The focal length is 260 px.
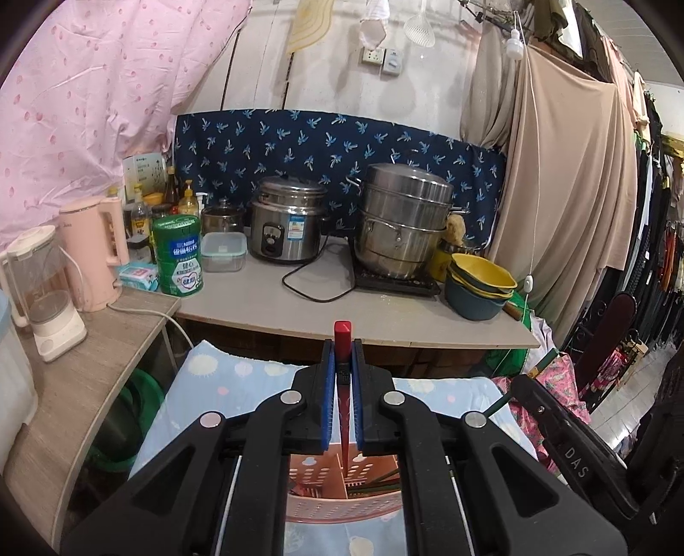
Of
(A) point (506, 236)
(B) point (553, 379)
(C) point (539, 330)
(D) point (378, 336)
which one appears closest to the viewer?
(D) point (378, 336)

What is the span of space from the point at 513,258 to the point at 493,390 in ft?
2.33

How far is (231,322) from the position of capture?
548mm

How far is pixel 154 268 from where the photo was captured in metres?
0.59

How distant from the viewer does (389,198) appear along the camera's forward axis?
2.251ft

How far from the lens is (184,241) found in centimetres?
52.6

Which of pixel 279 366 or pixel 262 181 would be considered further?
pixel 262 181

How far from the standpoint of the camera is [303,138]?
0.90 meters

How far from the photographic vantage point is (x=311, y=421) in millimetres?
70

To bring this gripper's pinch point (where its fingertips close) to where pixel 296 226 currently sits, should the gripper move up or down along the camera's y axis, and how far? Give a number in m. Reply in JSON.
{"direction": "up", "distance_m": 0.190}

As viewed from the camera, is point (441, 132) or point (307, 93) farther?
point (441, 132)

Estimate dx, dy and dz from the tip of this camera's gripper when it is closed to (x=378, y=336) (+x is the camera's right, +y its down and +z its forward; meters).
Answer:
(0.085, 0.103, 0.468)

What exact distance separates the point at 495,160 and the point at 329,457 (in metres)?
1.20

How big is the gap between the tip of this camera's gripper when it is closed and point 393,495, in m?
0.19

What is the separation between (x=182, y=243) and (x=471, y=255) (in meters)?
0.94

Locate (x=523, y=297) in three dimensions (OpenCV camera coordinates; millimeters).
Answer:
(944, 105, 1131)

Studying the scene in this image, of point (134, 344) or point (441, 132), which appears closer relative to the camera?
point (134, 344)

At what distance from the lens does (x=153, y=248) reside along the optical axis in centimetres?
65.8

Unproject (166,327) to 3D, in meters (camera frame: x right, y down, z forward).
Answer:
(-0.452, 0.128, 0.557)

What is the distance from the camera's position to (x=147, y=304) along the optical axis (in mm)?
479

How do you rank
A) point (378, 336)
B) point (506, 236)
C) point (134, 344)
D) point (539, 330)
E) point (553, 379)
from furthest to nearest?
1. point (506, 236)
2. point (539, 330)
3. point (553, 379)
4. point (378, 336)
5. point (134, 344)

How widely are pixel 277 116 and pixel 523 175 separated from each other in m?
1.01

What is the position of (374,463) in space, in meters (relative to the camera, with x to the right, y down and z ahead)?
(0.039, 0.225, 0.259)

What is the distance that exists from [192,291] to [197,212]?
393mm

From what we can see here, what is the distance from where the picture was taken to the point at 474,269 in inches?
32.25

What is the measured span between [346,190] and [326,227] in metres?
0.18

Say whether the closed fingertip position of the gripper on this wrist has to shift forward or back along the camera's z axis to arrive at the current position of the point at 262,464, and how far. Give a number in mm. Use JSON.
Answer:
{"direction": "back", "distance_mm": 84}
